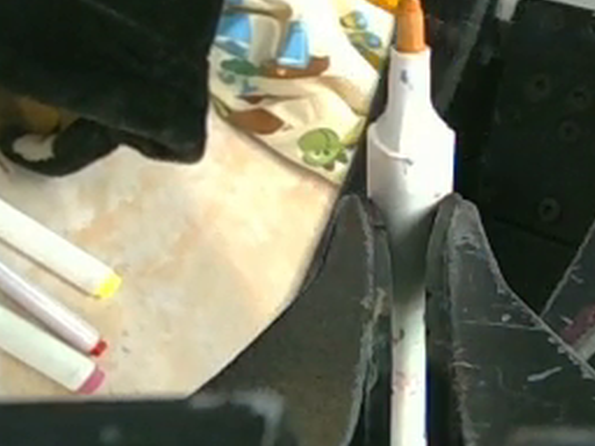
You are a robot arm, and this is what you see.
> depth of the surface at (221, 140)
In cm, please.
55.7
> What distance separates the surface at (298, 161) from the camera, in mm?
588
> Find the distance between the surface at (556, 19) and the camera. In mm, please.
210
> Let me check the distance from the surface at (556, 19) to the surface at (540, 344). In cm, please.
13.5
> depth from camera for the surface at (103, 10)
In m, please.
0.356
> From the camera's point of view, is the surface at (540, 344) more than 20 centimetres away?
No
